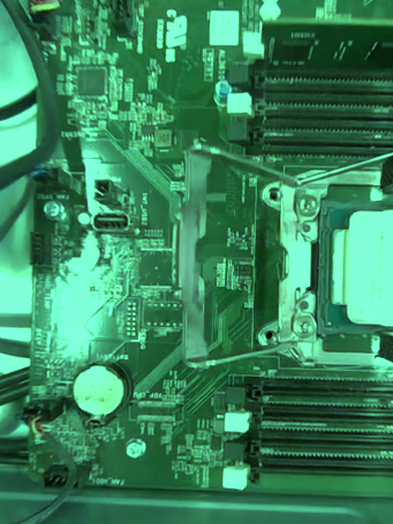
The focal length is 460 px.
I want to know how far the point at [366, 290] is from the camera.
168 mm
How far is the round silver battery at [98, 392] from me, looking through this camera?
177 mm
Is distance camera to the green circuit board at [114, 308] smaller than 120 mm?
no
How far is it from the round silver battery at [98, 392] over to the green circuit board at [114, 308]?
33 mm
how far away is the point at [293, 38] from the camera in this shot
159 mm
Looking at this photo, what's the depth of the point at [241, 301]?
180 mm
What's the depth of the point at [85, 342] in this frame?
185 mm
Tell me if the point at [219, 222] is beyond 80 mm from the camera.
yes
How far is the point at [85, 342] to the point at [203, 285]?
53 mm
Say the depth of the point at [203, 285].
181 mm
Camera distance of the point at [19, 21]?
182 mm
